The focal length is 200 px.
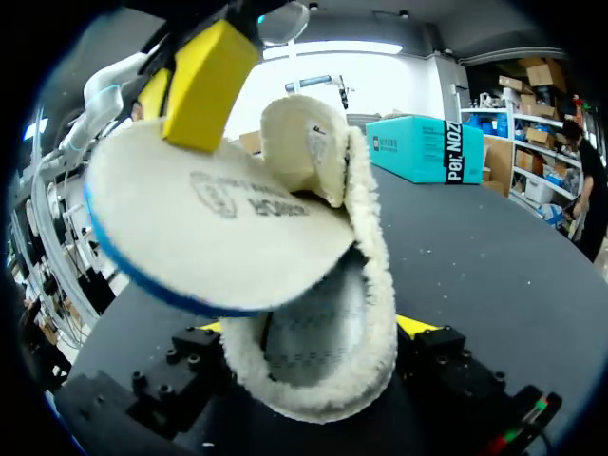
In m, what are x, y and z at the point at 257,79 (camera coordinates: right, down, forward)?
(-0.976, -2.711, 2.365)

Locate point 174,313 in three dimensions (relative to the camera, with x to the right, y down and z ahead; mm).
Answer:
(-121, 59, 130)

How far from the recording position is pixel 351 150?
0.100m

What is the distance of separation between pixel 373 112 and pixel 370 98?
0.289 m

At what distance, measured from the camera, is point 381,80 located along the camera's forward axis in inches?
102.40

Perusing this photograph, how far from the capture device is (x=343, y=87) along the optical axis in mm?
1483

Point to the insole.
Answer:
(223, 229)

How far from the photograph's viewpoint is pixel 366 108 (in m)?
2.857

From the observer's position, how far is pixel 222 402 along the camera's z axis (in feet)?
0.211

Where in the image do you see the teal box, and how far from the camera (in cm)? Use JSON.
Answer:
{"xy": [418, 142], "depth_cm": 32.5}

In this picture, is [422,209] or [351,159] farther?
[422,209]

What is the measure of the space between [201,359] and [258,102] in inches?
139.69

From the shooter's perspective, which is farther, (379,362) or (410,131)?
(410,131)

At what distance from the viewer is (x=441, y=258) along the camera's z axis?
15.3cm

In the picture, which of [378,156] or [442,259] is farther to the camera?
[378,156]

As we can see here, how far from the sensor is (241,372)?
0.164 feet

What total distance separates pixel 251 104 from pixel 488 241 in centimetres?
354.6

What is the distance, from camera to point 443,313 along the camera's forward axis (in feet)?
0.345

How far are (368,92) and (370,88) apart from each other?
0.095 m
